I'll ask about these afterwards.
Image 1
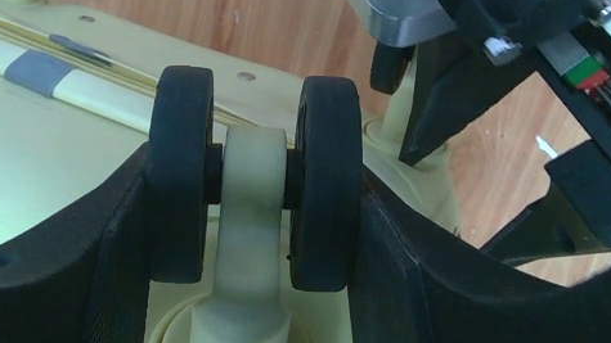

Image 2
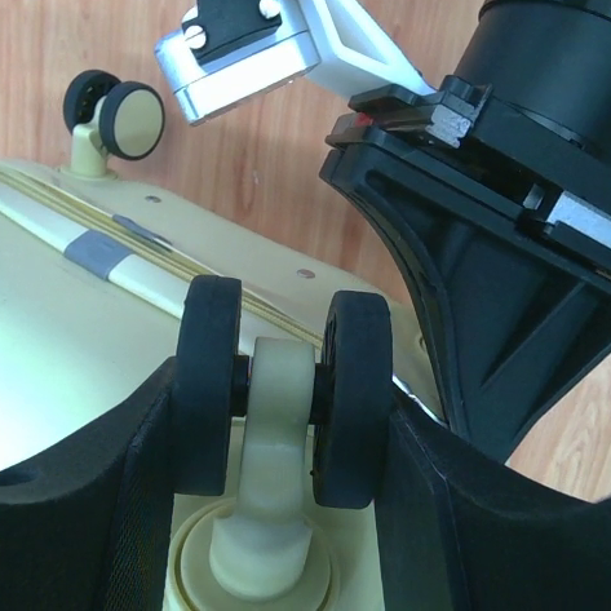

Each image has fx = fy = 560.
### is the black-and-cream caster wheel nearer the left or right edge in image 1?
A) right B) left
B

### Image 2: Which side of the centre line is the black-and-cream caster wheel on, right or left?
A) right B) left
B

